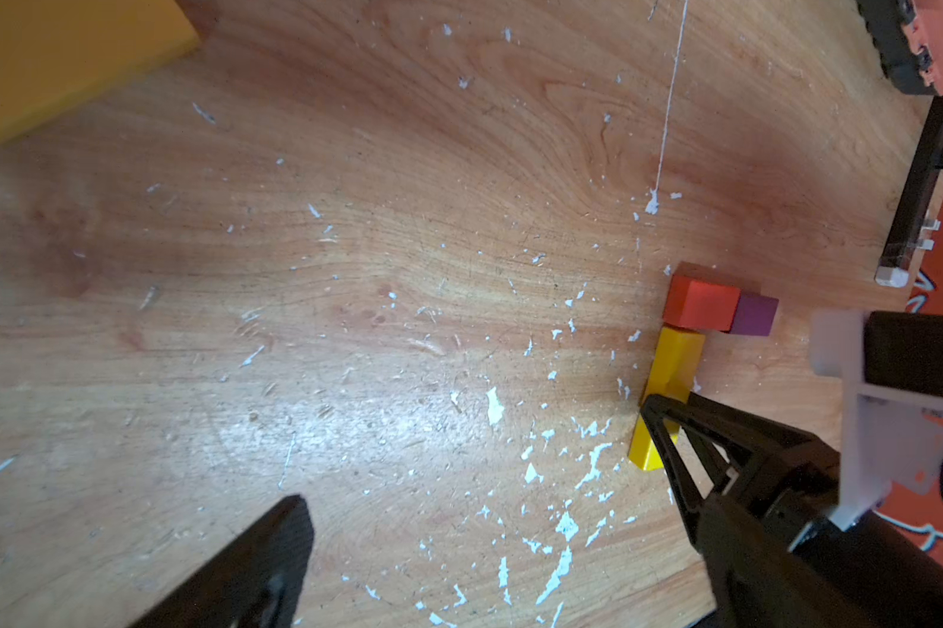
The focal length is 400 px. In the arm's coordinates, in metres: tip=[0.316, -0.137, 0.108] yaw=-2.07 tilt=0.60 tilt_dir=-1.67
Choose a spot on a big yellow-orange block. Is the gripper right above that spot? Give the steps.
Big yellow-orange block: pixel (37, 37)
Where the gripper would land: (388, 370)
Error right in the image: about -0.078 m
Error up in the image: about 0.103 m
Image right, in the arm's axes = (cos(yaw), sin(yaw)) = (cos(-2.07), sin(-2.07)) = (-0.479, -0.878)
Image up, in the arm's axes = (-sin(yaw), cos(yaw)) = (0.878, -0.479)
Move = error right * image right + error up * image up = -0.078 * (-0.479, -0.878) + 0.103 * (0.878, -0.479) = (0.128, 0.019) m
New position = tip + move = (0.316, -0.137) + (0.128, 0.019) = (0.444, -0.118) m
Length of the move = sqrt(0.128^2 + 0.019^2) = 0.129 m
Lined up (within 0.02 m)? 0.129 >= 0.02, so no
